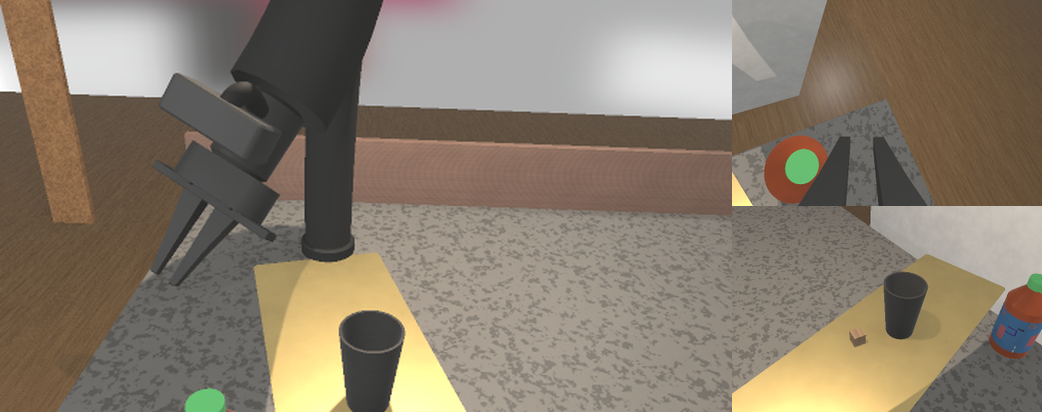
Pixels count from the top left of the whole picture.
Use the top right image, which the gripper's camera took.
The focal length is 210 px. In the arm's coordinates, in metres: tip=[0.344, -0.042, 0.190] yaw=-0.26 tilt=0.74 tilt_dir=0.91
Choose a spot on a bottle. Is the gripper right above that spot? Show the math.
Bottle: at (795, 167)
Going straight down, the gripper lands at: (816, 158)
Error right in the image ~ -0.022 m
Error up in the image ~ -0.010 m
Image right, in the arm's axes = (cos(yaw), sin(yaw)) = (cos(-0.26), sin(-0.26)) = (0.966, -0.257)
Image up, in the arm's axes = (-sin(yaw), cos(yaw)) = (0.257, 0.966)
Move = error right * image right + error up * image up = -0.022 * (0.966, -0.257) + (-0.010) * (0.257, 0.966) = (-0.024, -0.004) m
New position = tip + move = (0.344, -0.042) + (-0.024, -0.004) = (0.320, -0.046) m
Distance to move = sqrt((-0.024)**2 + (-0.004)**2) = 0.024 m
Lined up (within 0.02 m)? 0.024 >= 0.02, so no
